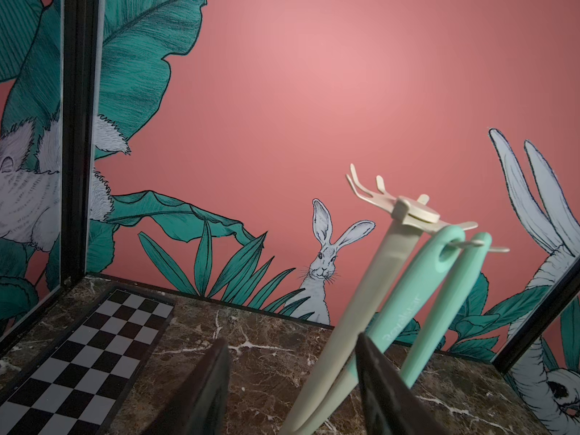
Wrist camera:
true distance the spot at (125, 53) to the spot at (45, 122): 162 mm.
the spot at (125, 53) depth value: 407 mm.
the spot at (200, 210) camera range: 524 mm.
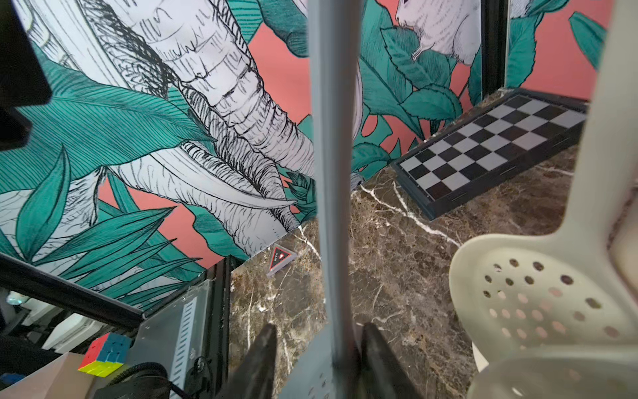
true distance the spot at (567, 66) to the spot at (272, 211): 603 mm.
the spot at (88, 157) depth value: 369 mm.
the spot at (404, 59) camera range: 434 mm.
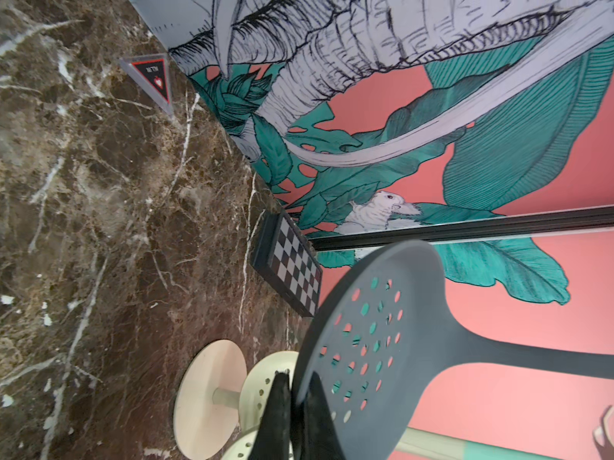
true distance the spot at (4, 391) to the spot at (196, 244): 211 mm.
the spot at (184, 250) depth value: 330 mm.
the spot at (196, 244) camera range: 351 mm.
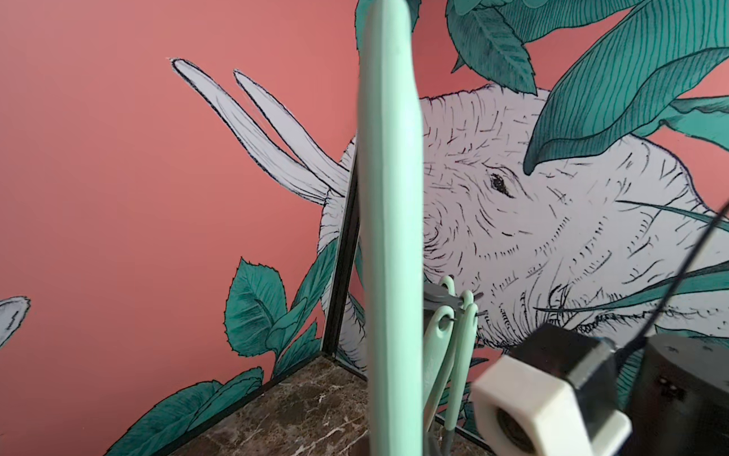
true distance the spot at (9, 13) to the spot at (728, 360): 607 mm.
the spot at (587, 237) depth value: 667 mm.
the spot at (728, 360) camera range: 174 mm.
